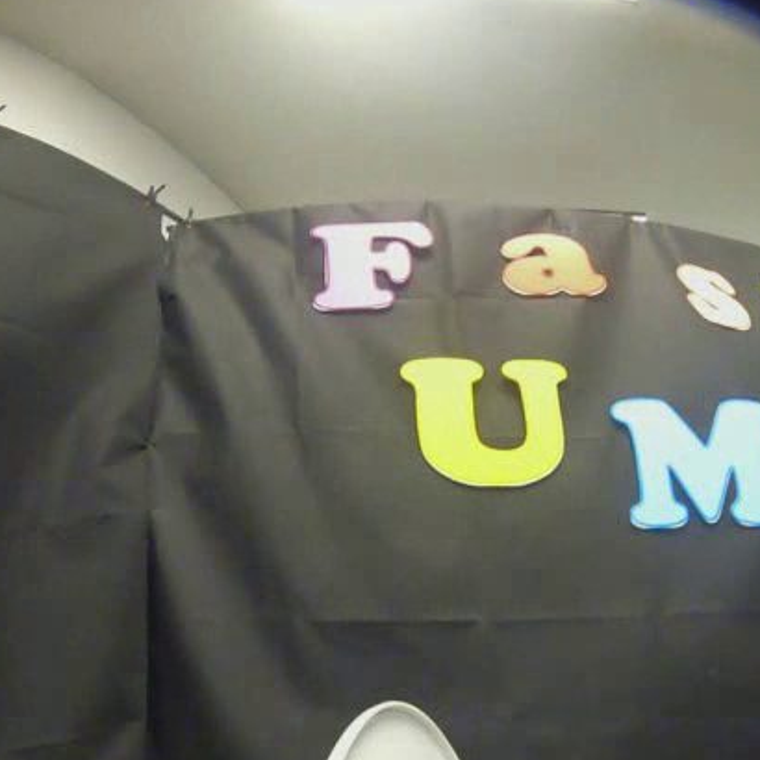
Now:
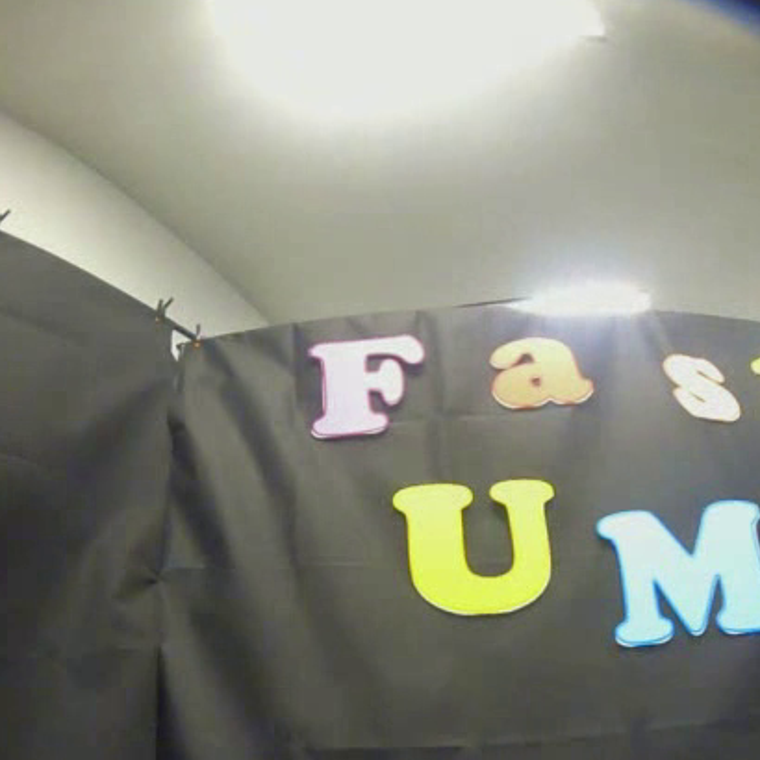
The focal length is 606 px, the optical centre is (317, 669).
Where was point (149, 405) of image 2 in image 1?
[139, 278]
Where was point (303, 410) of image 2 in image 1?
[304, 285]
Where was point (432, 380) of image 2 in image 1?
[440, 264]
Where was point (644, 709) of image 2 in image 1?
[659, 592]
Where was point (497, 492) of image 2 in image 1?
[509, 369]
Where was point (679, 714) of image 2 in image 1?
[694, 600]
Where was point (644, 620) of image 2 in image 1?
[658, 503]
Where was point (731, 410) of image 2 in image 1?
[742, 320]
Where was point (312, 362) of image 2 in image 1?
[314, 241]
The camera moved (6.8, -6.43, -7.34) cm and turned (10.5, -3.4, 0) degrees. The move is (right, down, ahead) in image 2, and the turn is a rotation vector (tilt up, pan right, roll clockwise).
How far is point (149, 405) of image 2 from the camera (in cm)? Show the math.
Match in image 1: (139, 278)
Lens distortion: too large to triangulate
Depth by eye ≈ 127.1 cm
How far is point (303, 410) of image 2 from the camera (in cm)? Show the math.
Match in image 1: (304, 285)
Lens distortion: too large to triangulate
Depth by eye ≈ 133.9 cm
